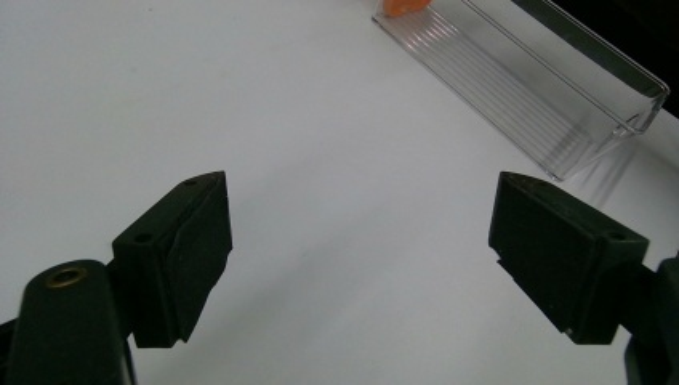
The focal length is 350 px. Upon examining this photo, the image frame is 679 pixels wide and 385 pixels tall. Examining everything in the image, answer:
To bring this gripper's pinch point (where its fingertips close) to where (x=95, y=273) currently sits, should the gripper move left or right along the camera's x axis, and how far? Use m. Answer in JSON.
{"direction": "left", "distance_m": 0.057}

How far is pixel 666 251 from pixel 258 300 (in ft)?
1.159

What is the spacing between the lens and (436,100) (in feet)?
1.080

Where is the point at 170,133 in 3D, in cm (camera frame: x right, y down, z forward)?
(-11.5, -4.0, 23.8)

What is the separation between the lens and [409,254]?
0.778 feet

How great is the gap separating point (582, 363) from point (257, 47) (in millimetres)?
344

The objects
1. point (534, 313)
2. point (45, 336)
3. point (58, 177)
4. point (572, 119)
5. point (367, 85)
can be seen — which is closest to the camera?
point (45, 336)

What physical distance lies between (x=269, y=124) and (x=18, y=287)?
173mm

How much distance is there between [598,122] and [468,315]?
0.961 feet

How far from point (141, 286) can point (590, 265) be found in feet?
0.292

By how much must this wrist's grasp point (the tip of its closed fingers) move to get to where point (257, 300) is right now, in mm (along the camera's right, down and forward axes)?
(-57, 55, 85)

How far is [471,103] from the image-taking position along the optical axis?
13.33 inches

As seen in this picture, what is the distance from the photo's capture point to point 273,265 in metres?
0.210

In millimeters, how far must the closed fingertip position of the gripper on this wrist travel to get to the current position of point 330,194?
134

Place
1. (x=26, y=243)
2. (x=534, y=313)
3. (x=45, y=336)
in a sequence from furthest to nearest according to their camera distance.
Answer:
(x=534, y=313) → (x=26, y=243) → (x=45, y=336)

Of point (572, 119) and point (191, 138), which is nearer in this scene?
point (191, 138)

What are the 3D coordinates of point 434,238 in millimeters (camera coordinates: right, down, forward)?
(70, 33, 250)

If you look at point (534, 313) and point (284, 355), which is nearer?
point (284, 355)

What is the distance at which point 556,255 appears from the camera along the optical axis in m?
0.077

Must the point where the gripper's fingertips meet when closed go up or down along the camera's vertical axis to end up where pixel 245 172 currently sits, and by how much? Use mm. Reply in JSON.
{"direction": "up", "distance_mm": 20}

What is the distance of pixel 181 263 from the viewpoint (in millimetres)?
73

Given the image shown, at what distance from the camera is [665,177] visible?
0.361m

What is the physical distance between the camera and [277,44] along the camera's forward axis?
313 mm

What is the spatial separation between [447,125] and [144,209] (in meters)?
0.251

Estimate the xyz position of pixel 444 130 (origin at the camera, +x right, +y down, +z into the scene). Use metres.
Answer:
(0.095, -0.055, 0.310)

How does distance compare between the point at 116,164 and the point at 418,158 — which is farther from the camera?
the point at 418,158

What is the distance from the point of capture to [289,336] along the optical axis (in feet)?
0.629
